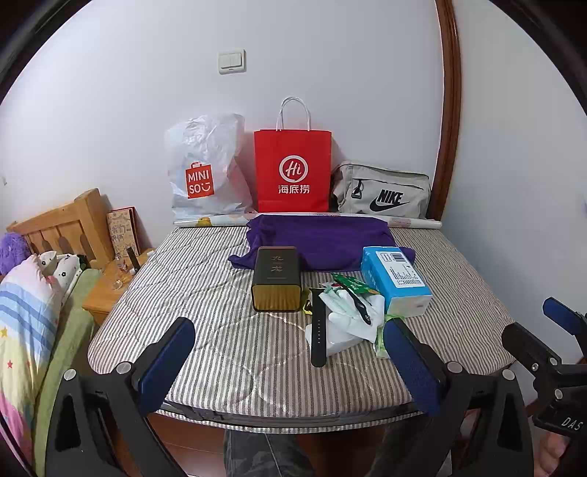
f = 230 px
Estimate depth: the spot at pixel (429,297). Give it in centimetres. approx. 33.4 cm
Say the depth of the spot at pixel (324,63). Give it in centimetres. approx. 52.8 cm
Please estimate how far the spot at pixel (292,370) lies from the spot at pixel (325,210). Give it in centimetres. approx. 53.6 cm
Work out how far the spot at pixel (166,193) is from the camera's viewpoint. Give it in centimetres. approx. 75.6 cm
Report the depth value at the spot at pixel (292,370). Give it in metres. approx. 0.287 m
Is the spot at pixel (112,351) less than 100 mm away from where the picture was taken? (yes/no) no
